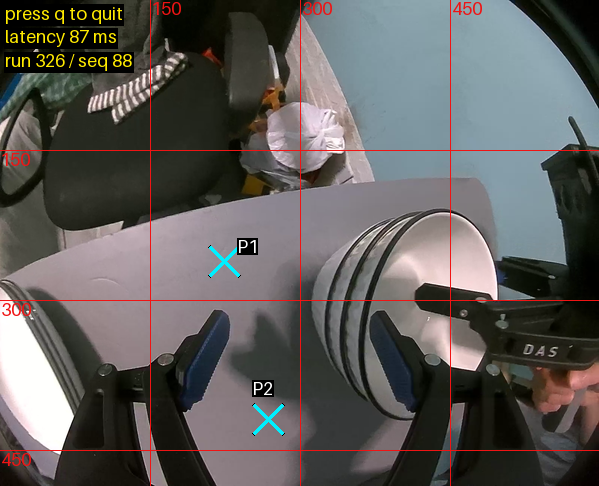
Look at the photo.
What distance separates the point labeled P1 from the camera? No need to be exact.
6 in

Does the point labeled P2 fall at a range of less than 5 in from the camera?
No

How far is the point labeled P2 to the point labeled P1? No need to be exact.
5 in

